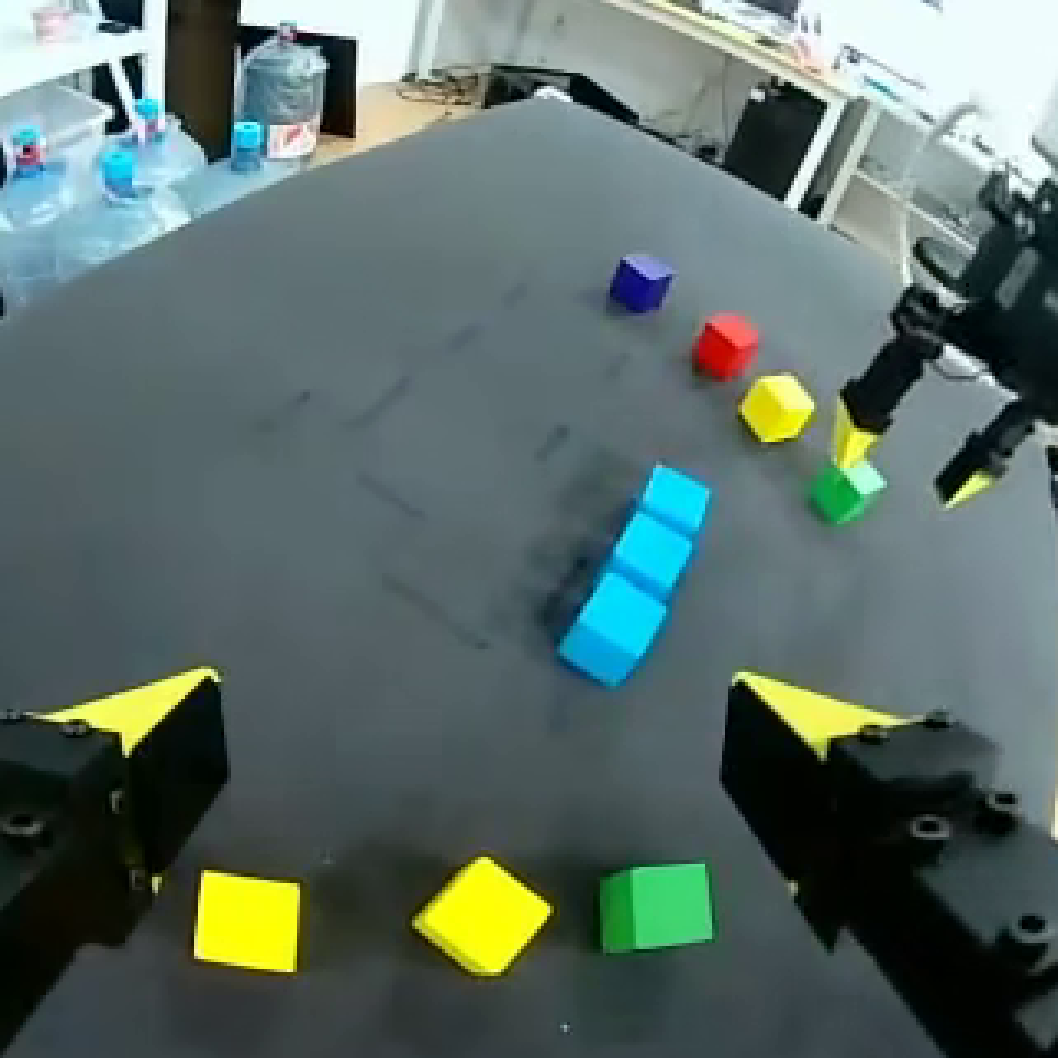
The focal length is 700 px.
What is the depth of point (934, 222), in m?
2.223
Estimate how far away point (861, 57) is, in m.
2.138
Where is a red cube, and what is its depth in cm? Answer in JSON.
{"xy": [723, 347], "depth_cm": 43.3}
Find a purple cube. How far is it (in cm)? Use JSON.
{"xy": [644, 281], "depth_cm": 46.5}
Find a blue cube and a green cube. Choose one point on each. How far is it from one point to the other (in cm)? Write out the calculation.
Blue cube: pixel (614, 631), depth ≈ 26.1 cm
Green cube: pixel (657, 908), depth ≈ 18.5 cm
Difference across the image ≈ 8.0 cm
Depth difference = 26.1 - 18.5 = 7.6 cm
Total distance = sqrt(difference across the image^2 + depth difference^2) = sqrt(8.0^2 + 7.6^2) = 11.0 cm
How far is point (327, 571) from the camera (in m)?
0.289
